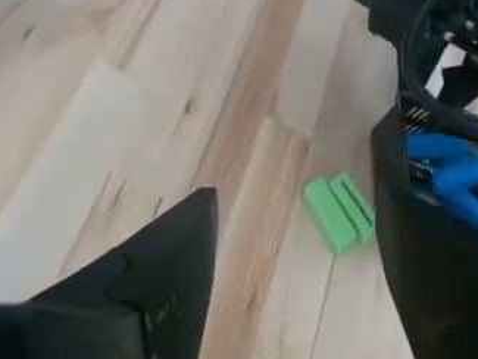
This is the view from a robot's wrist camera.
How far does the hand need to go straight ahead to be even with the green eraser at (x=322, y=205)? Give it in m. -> 0.225 meters.
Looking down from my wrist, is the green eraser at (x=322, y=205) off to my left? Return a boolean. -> False
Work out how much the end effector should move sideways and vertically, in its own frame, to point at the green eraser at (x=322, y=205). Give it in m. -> Right 0.038 meters, down 0.128 meters.
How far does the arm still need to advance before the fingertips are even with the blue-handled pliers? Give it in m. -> 0.252 meters.
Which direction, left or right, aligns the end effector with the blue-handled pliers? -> Right.
